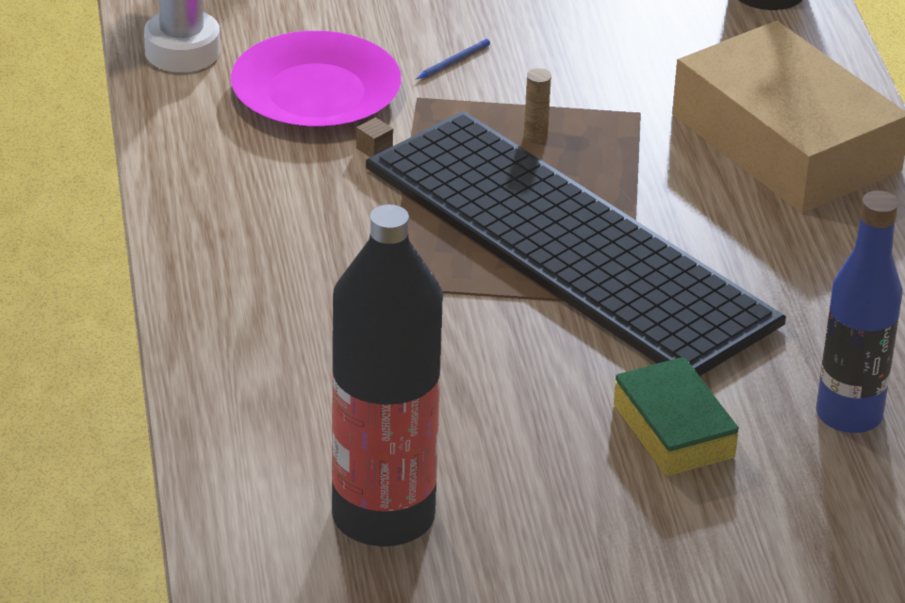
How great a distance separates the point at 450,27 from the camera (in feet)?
10.151

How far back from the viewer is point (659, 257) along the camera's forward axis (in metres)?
2.759

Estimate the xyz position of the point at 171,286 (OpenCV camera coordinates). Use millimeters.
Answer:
(-260, -14, 2735)

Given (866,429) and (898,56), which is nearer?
(866,429)

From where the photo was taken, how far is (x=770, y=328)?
2694 mm

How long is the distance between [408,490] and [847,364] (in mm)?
409

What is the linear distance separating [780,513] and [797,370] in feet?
0.640

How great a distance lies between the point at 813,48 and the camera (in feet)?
9.706

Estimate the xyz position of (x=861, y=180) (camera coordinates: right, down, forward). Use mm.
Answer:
(398, -118, 2880)

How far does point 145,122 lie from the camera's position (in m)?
2.943

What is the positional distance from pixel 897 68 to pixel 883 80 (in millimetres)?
1715

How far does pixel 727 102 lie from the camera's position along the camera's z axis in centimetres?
289.1

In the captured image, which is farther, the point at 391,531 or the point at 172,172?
the point at 172,172

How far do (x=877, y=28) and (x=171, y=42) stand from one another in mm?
2078

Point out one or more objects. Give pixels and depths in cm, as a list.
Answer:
- block (373,137): 288.9 cm
- cylinder (537,105): 290.1 cm

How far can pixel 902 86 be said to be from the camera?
15.378 feet

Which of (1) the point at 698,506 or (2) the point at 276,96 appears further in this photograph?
(2) the point at 276,96

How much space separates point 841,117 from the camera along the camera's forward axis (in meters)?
2.864
